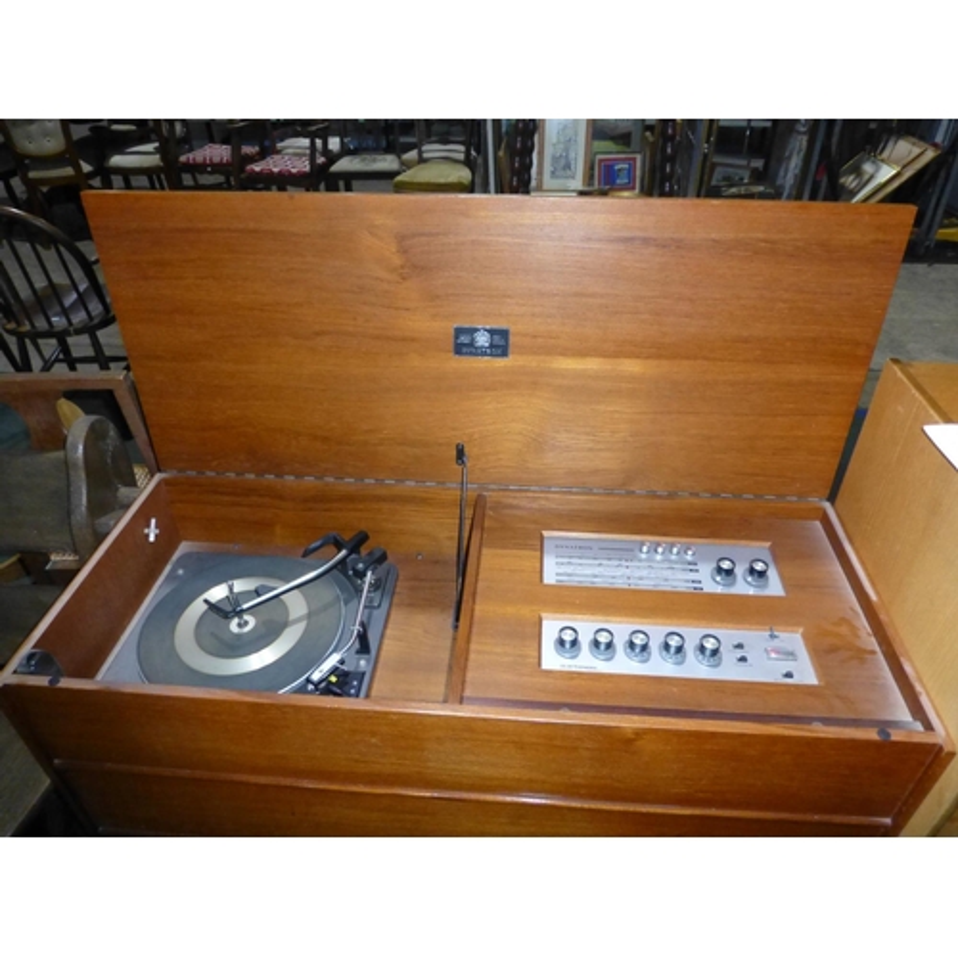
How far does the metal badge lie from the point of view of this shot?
The camera is 118.2 cm from the metal badge.
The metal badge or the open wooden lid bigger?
Looks like the open wooden lid.
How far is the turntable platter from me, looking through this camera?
Roughly 118.4 cm from the viewpoint.
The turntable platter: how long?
My estimate is 28.8 cm.
